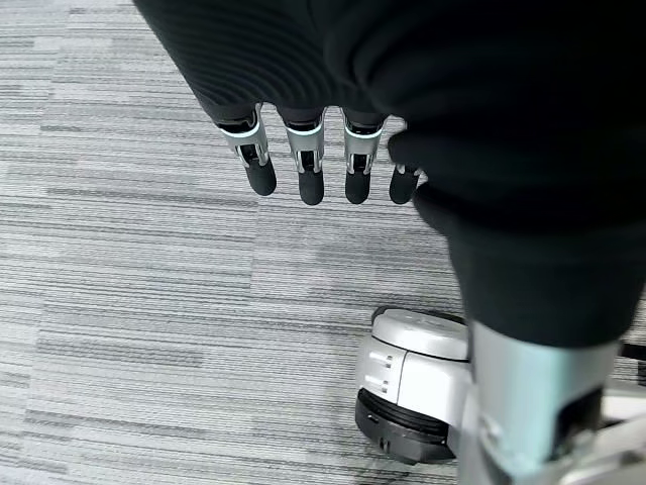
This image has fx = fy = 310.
What is the distance between the camera and point <150, 71>? A rough figure will do.
=> It's about 21 inches away.
Please tell me the depth of point <459, 398> as seen from the camera. A rough figure will do.
=> Approximately 10 inches.
Camera distance of point <624, 318>? A rough figure will do.
=> Roughly 4 inches.
What's the depth to point <194, 41>? A rough figure will do.
=> Roughly 4 inches.
Say the depth of point <257, 233>. A rough figure will do.
=> It's 20 inches away.
Which of these two is further from the camera: point <357, 152>, point <410, 69>?
=> That's point <357, 152>.
how far point <194, 41> from point <624, 318>
A rough figure will do.
=> The distance is about 6 inches.
If you stretched a string from point <357, 152> straight to point <410, 69>, how long would it be? A rough figure will do.
=> 5 inches
